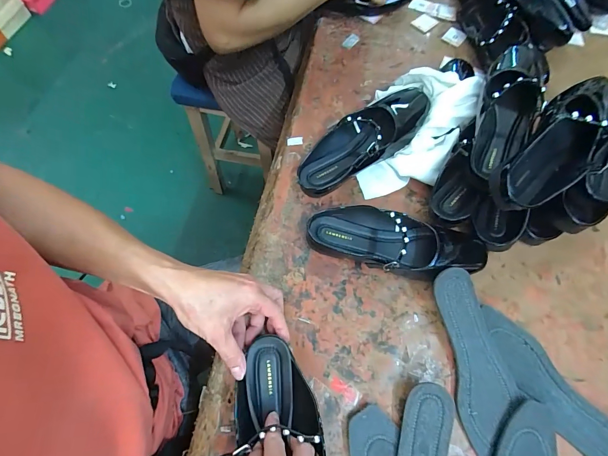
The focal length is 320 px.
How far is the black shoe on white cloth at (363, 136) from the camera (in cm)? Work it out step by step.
Edges: (297, 182), (425, 94)
Physical span across the view ≈ 24.0 cm
Span in the image = √((425 - 297)² + (182 - 94)²) = 155 px
Distance from the camera = focal length · physical span / span in the image = 320 · 24.0 / 155 = 49.5 cm
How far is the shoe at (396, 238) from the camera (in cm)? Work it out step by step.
Edges: (309, 219), (485, 266)
Physical span across the view ≈ 24.8 cm
Span in the image = √((485 - 309)² + (266 - 219)²) = 182 px
Distance from the camera = focal length · physical span / span in the image = 320 · 24.8 / 182 = 43.6 cm
